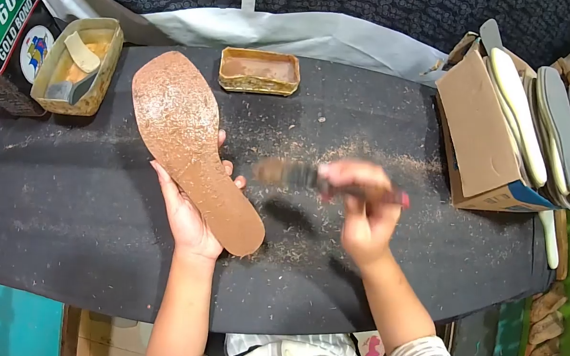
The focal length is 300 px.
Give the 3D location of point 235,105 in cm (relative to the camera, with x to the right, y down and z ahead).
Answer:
(-8.0, -12.1, 47.4)

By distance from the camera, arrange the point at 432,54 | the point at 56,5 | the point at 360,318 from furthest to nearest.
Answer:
the point at 432,54
the point at 56,5
the point at 360,318

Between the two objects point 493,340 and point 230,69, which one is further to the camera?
point 493,340

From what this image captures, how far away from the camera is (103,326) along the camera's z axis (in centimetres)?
101.1

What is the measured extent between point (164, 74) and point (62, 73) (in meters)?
0.300

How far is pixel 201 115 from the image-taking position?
0.968 feet

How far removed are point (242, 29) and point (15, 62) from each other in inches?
19.67

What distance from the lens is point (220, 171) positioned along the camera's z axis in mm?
307

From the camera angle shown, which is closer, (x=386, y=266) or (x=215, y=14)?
(x=386, y=266)

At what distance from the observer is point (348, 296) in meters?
0.417

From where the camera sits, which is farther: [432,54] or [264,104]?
[432,54]

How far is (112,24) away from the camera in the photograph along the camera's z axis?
39.2 centimetres

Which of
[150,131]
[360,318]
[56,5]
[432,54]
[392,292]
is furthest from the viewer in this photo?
[432,54]

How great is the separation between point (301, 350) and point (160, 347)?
0.179 m

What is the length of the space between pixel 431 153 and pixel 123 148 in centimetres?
58.5

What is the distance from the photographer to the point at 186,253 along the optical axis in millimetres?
306

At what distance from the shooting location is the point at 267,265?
0.409m

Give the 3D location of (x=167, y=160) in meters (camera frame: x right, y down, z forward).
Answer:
(-0.119, -0.019, 0.285)

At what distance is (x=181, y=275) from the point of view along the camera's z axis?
31.0 centimetres

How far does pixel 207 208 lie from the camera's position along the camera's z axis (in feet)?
1.003

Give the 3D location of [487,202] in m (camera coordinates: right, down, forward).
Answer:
(0.362, 0.036, 0.430)

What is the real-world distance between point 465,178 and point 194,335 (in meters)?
0.482

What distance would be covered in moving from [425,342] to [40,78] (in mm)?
703
